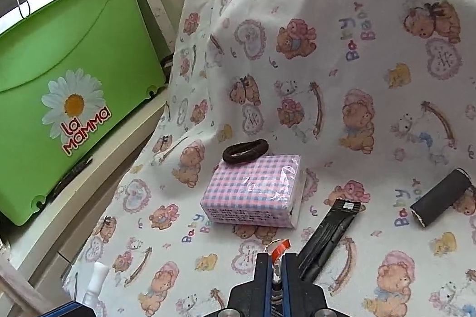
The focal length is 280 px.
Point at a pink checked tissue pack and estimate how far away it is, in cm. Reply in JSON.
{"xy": [253, 196], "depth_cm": 19.7}
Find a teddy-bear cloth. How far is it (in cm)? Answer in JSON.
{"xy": [412, 87], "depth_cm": 16.4}
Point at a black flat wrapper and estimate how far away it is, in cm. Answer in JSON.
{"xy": [330, 236], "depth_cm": 18.2}
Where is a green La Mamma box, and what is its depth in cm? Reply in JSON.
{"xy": [45, 97], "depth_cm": 28.1}
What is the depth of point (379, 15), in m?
0.145
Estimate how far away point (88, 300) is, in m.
0.156
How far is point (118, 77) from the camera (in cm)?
38.9
